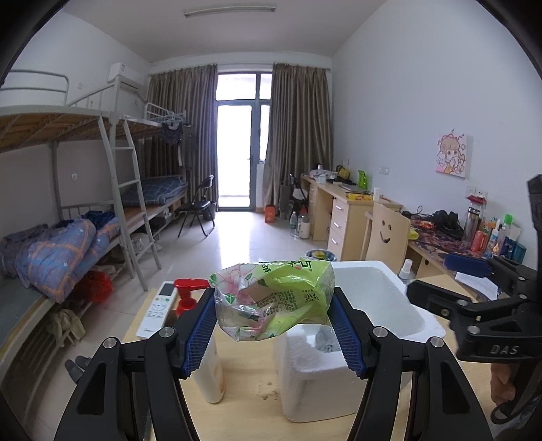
Could you tell me whether the crumpled green bag would fit into a gap 9 cm wide? (Y/N)
Y
Give the 3D distance separating the pump bottle at (x=186, y=296) and the crumpled green bag at (x=274, y=299). I need it in centimetres. A rough figure will do.
Looks like 12 cm.
Compute the depth of the pump bottle in camera coordinates. I need it in centimetres. A rough figure will do.
I'd estimate 18 cm.
